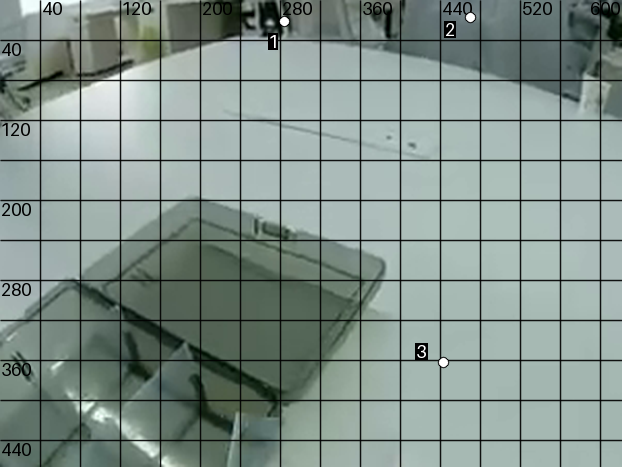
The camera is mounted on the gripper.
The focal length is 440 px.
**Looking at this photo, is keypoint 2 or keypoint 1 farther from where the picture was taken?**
Keypoint 1

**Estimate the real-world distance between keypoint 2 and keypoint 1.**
150.8cm

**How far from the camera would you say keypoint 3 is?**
25.6cm

